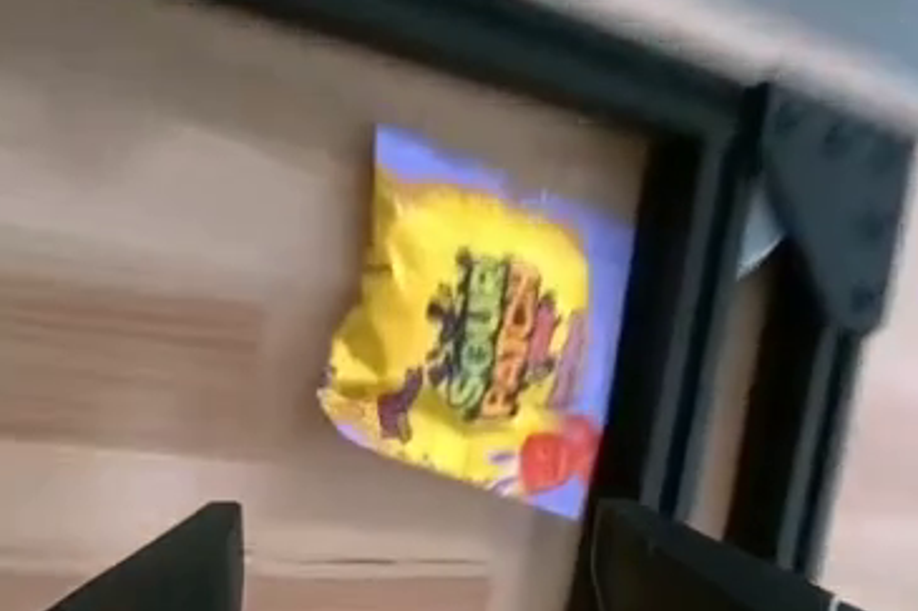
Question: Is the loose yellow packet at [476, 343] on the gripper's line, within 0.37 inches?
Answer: nope

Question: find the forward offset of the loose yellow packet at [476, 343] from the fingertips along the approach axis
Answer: 9.7 centimeters

